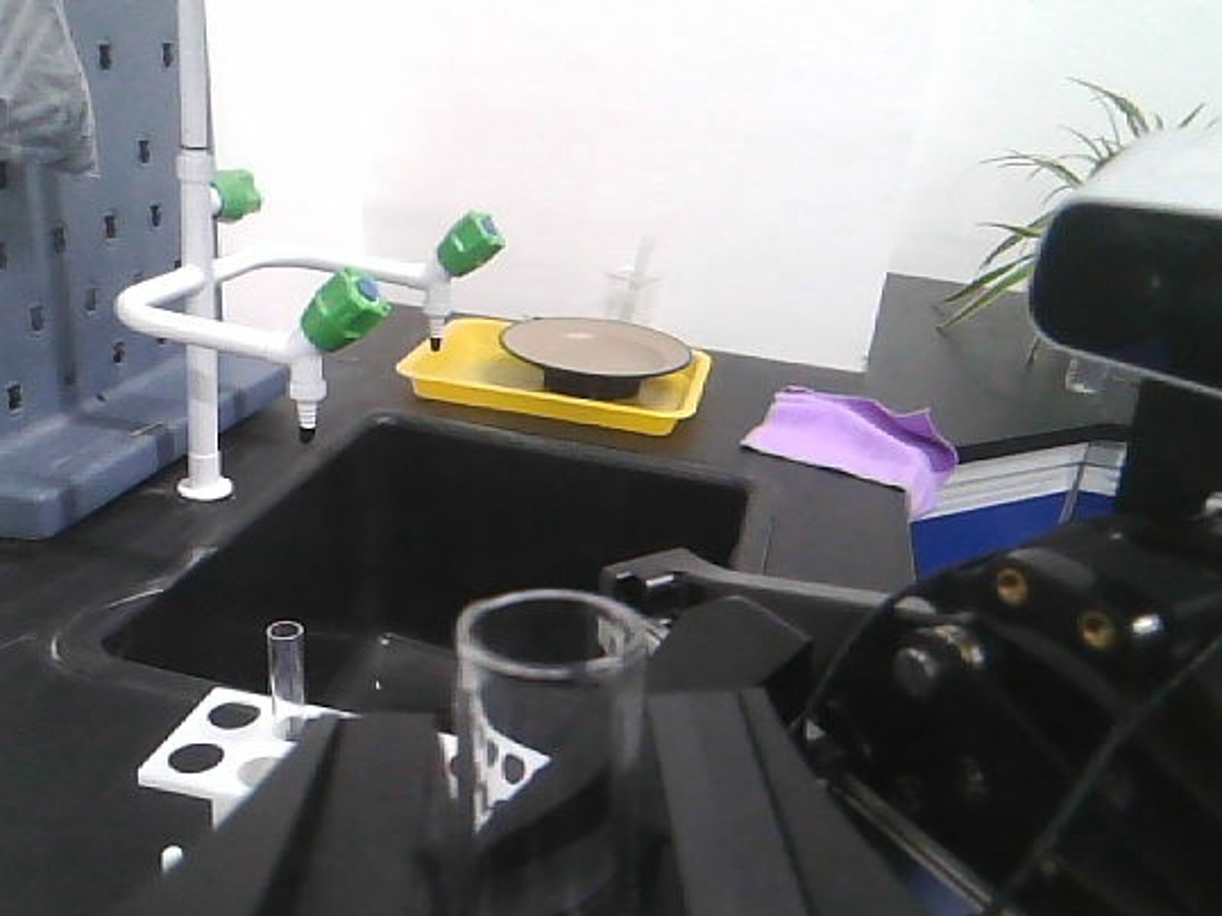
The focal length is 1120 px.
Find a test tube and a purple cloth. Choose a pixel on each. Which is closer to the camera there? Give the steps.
Test tube: pixel (282, 635), depth ≈ 49.3 cm
Purple cloth: pixel (851, 436), depth ≈ 120.6 cm
Depths: 49.3 < 120.6
Closer: test tube
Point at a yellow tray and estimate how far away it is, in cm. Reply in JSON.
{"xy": [474, 372], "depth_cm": 127.9}
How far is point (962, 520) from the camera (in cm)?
129.8
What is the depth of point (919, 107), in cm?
132.8
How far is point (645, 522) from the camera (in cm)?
111.1
